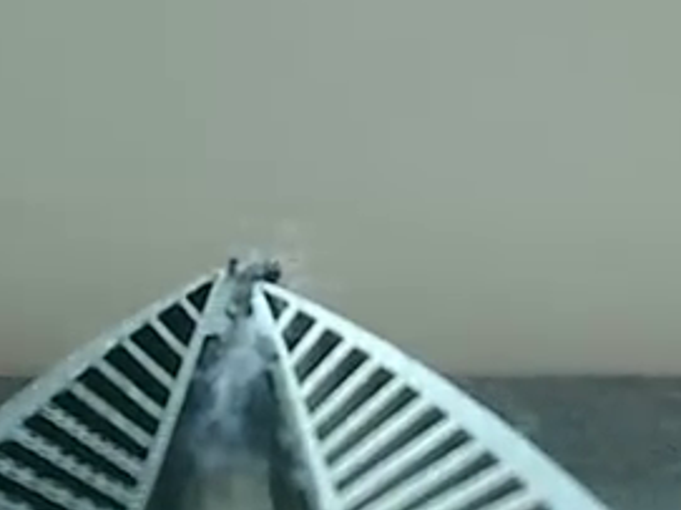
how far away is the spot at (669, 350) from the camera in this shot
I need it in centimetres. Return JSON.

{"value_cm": 57.7}

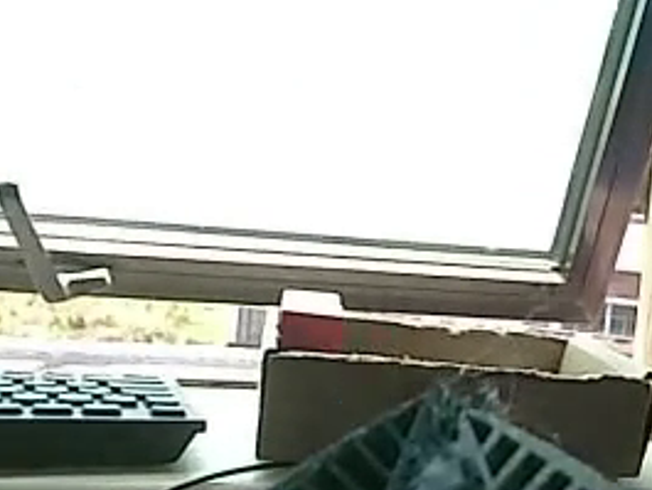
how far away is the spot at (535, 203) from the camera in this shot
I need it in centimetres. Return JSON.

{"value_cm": 97.0}

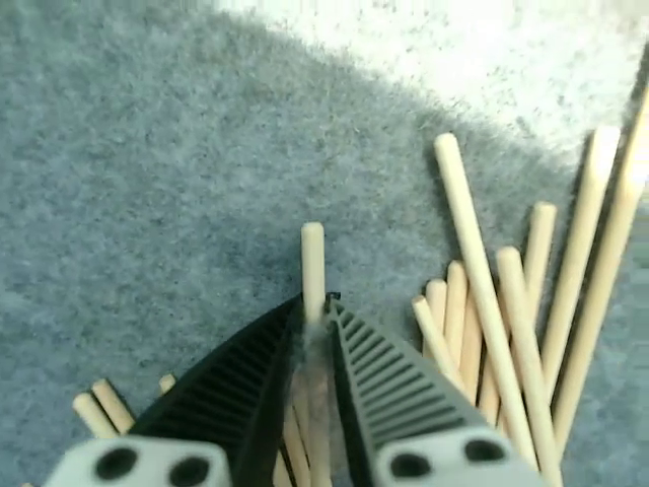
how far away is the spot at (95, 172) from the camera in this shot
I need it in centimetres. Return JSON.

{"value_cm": 12.4}

